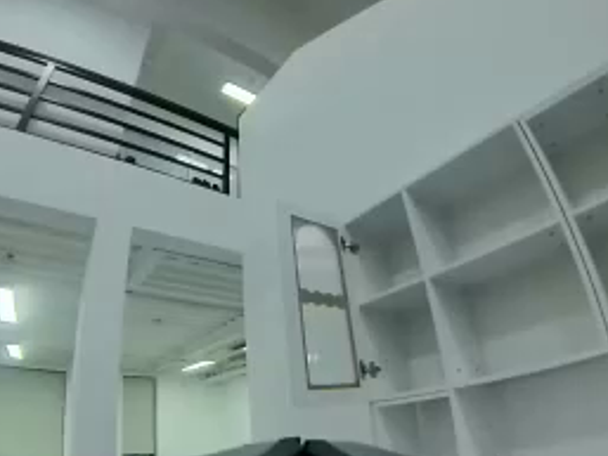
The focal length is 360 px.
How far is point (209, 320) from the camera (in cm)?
457.3
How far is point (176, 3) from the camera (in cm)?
310.0
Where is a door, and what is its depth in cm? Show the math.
Pixel: (320, 296)
Endpoints: (319, 225), (333, 388)
Span in the image = sqrt((333 - 319)^2 + (388 - 225)^2) = 164 px
Real span ≈ 54.9 cm
Distance from the camera = focal length * real span / span in the image = 360 * 54.9 / 164 = 120.5 cm
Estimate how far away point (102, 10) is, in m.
2.989
